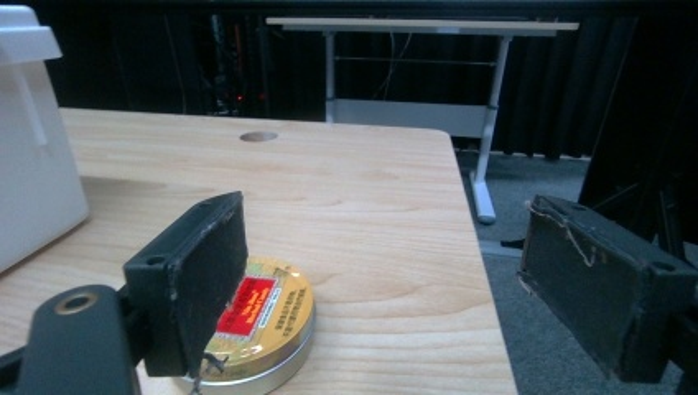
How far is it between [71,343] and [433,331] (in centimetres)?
16.3

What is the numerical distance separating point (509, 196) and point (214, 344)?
1678mm

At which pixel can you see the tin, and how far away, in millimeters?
[265,323], 155 millimeters

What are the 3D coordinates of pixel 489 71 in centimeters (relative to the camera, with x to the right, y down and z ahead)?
(72.7, -64.6, 183.4)

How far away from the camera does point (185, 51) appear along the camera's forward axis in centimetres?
175.6

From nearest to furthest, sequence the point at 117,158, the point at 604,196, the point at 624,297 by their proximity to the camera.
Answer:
the point at 624,297 → the point at 117,158 → the point at 604,196

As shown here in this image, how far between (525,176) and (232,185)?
71.57 inches

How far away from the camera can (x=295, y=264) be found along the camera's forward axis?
23.0 cm

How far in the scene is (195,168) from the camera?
1.217 ft

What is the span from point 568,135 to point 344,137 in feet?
6.47

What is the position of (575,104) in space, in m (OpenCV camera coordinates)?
(1.221, -0.498, 1.912)

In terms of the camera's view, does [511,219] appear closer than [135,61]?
Yes

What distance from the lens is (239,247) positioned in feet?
0.32

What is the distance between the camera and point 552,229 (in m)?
0.08

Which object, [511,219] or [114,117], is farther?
[511,219]

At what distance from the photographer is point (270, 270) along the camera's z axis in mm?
187

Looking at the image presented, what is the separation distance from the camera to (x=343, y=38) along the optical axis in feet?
5.91

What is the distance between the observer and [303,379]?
157mm
